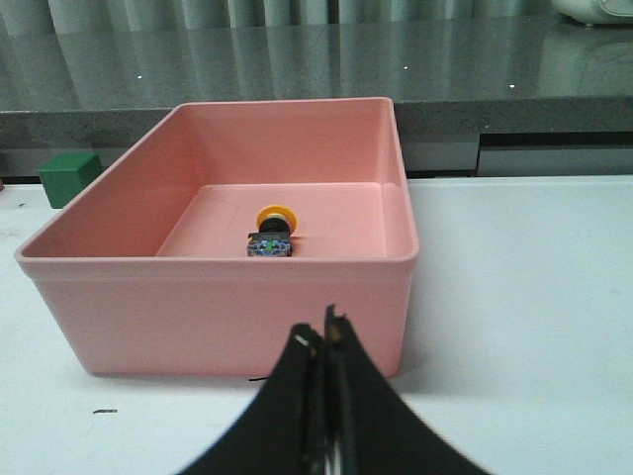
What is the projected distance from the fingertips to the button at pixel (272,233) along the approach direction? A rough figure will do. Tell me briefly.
30 cm ahead.
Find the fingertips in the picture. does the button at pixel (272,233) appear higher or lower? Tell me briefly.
The button at pixel (272,233) is higher in the picture.
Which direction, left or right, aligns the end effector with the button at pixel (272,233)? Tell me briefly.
Left, that's it.
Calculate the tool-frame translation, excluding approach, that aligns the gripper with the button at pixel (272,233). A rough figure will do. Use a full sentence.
The gripper should go 4 cm to the left and 9 cm down.
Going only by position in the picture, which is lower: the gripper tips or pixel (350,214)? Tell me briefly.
In the picture, the gripper tips appear lower than pixel (350,214).
